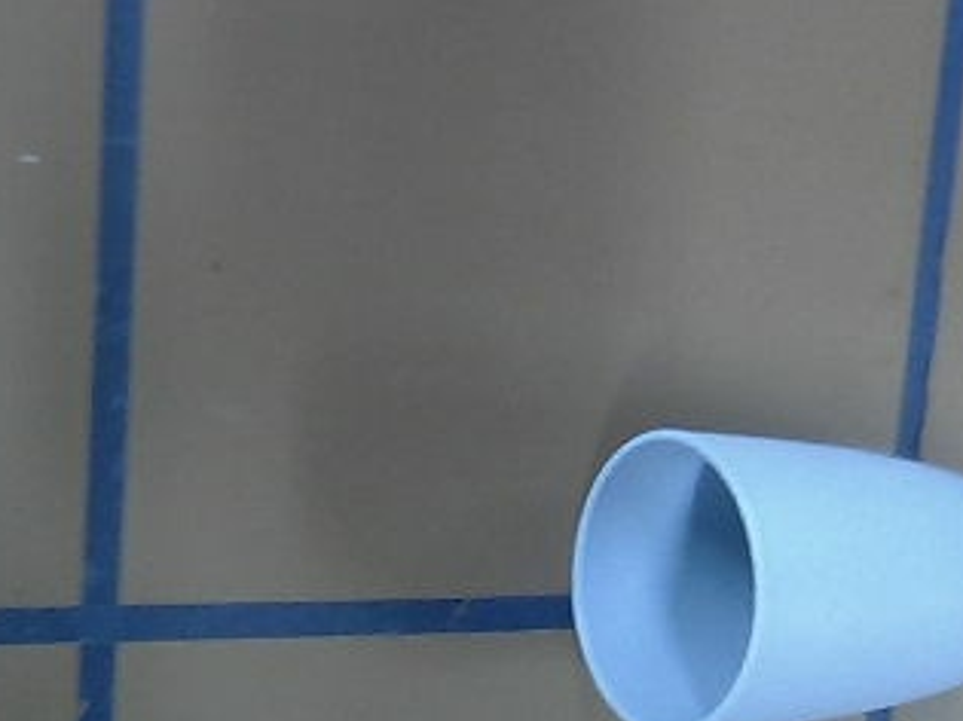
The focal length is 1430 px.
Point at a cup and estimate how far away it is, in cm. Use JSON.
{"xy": [762, 581], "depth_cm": 32.9}
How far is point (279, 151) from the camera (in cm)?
36.5
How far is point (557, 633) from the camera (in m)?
0.406
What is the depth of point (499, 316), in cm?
38.7
